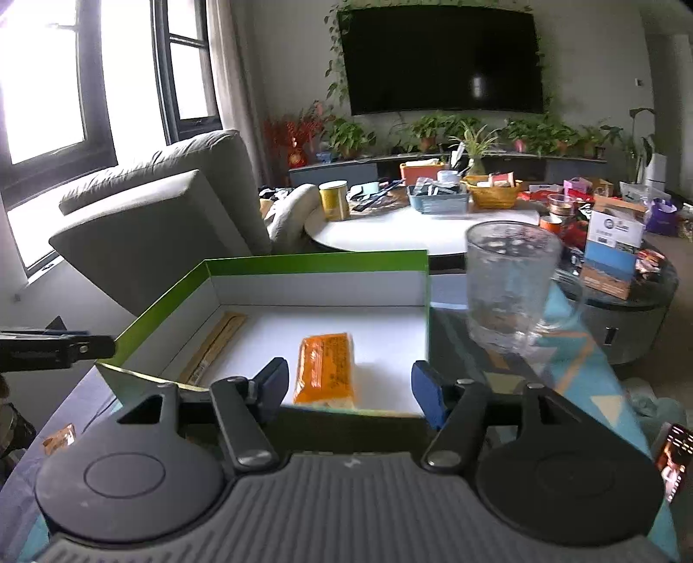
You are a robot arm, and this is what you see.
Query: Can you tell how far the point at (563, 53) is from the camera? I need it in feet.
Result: 5.5 feet
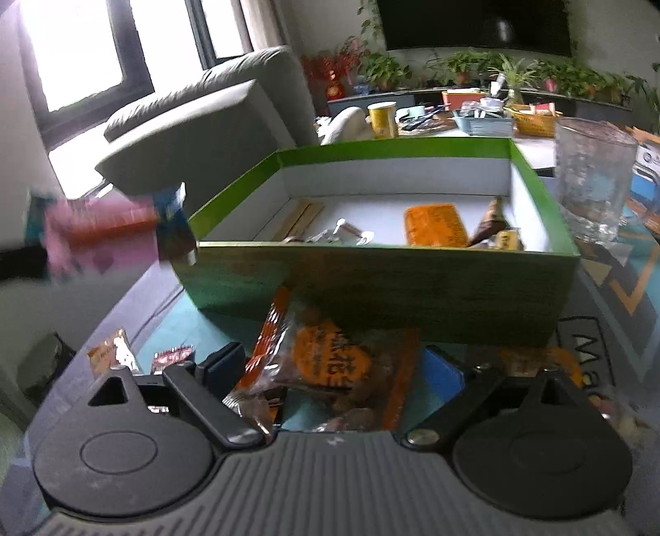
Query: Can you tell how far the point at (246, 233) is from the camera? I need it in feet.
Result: 1.0 feet
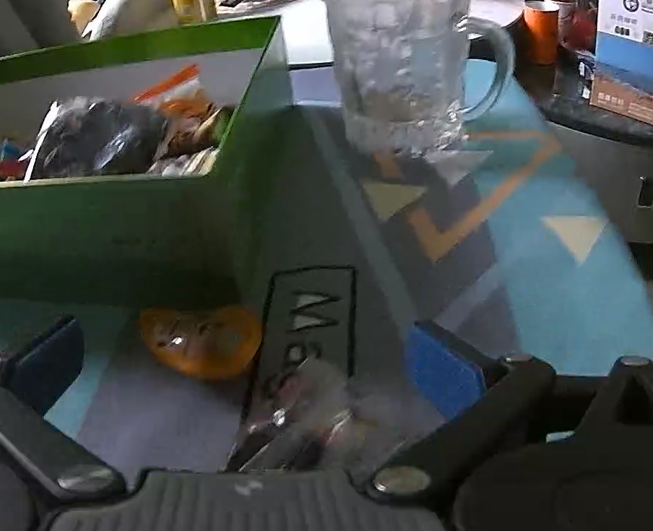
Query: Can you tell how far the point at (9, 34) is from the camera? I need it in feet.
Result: 1.8 feet
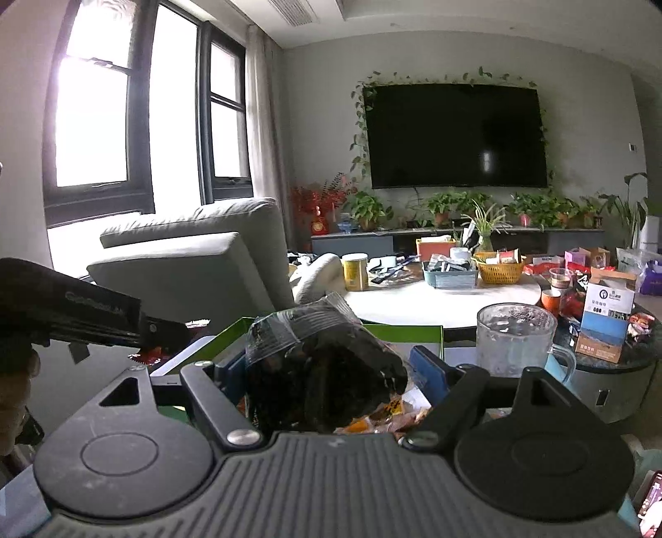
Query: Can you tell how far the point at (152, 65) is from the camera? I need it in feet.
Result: 4.2 feet
